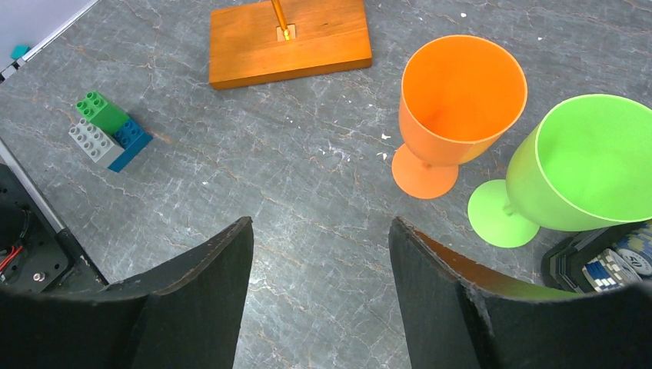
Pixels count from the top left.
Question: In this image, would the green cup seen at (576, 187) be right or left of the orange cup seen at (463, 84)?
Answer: Right.

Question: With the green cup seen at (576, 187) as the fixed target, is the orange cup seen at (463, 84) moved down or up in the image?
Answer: Down.

